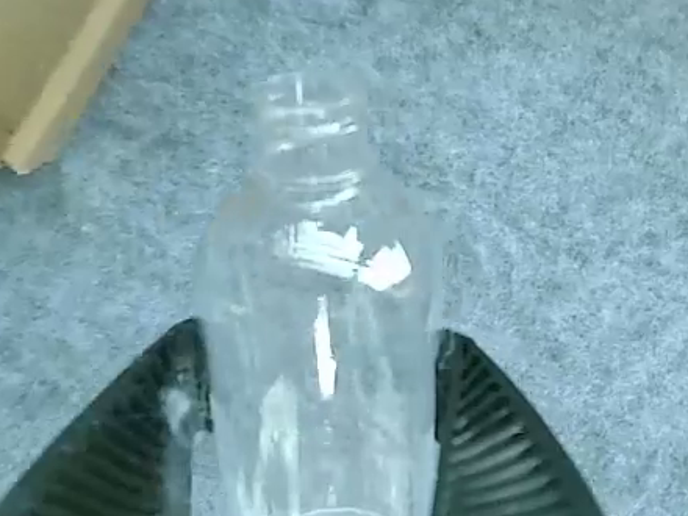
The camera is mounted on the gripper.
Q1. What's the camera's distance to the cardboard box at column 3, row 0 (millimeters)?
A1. Roughly 199 millimeters from the viewpoint.

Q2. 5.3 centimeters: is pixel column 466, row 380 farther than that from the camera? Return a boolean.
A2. true

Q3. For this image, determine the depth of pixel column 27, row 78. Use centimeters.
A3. Roughly 20.4 centimeters.

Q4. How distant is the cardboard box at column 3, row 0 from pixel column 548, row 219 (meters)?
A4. Estimated: 0.183 meters.

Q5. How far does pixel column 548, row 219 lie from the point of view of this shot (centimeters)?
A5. About 24.1 centimeters from the camera.

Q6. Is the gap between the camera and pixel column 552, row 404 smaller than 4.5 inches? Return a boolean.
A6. false

